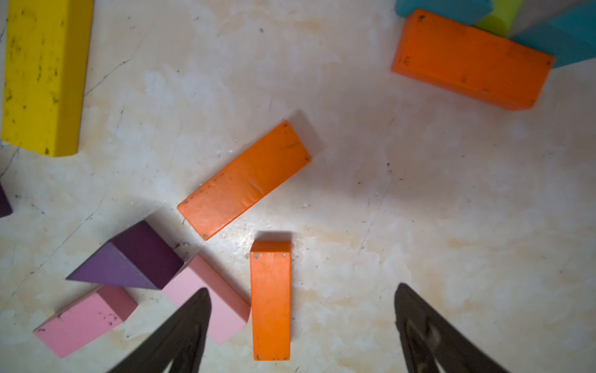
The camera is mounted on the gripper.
how far forward along the gripper's pointing direction is the short orange block seen at [270, 254] relative to the finger tips
Answer in cm. No need to be exact.
Answer: 5
Is the gripper pointing at the short orange block seen at [270, 254] tightly enough, meaning within 4.5 centimeters? True or false?
Answer: True
